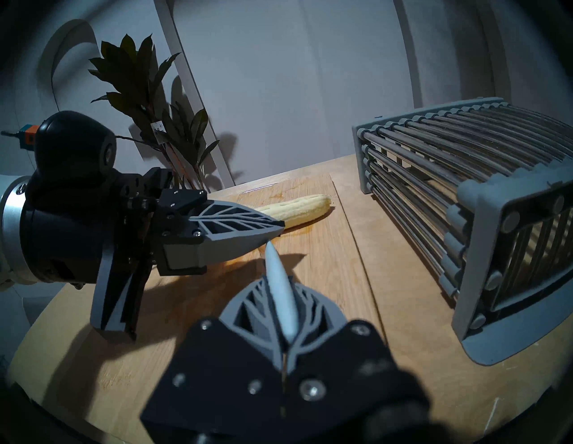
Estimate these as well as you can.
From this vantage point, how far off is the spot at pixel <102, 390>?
11.7cm

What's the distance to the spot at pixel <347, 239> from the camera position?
19.1cm

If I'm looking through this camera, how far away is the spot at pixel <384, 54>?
106.7cm

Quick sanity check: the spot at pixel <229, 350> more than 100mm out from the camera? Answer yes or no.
no

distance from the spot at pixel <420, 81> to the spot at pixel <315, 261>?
171.5cm

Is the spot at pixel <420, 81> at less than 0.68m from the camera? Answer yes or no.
no

